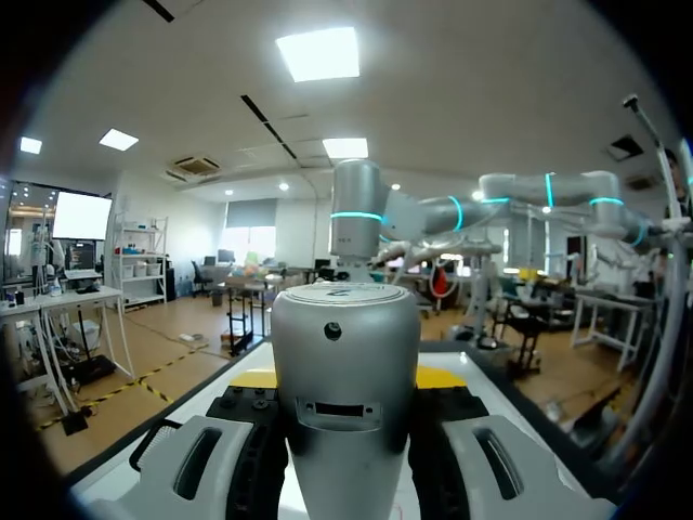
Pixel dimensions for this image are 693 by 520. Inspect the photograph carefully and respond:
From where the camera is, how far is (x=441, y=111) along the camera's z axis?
74.96 inches

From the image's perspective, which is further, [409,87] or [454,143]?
[454,143]

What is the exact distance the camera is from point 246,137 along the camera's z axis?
2.508 meters

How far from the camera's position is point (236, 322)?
2.835 meters

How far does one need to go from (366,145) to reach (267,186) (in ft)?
8.087

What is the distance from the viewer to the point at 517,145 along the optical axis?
84.49 inches

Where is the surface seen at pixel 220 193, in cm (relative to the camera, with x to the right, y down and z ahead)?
(-299.6, -170.3, 442.8)

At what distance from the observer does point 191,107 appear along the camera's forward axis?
156.8 cm

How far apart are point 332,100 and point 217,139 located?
174.0 cm

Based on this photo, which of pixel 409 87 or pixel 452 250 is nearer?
pixel 452 250

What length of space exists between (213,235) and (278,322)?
6165 mm

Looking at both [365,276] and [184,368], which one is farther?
[184,368]

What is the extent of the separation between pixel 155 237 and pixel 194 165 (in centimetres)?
184.6

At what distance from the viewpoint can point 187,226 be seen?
4.283 metres

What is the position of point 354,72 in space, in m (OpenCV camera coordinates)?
(0.024, -1.637, 1.398)

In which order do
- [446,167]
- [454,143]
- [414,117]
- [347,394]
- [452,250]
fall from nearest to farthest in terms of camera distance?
[347,394] → [452,250] → [414,117] → [454,143] → [446,167]

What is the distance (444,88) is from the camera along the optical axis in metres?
1.513

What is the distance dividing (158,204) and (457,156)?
5679mm

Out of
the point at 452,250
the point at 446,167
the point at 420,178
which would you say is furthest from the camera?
the point at 420,178

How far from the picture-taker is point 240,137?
8.134 feet

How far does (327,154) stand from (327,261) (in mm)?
2382

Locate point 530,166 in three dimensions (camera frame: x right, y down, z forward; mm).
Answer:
(2828, -1614, 2553)

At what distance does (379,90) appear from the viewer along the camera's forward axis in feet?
5.600
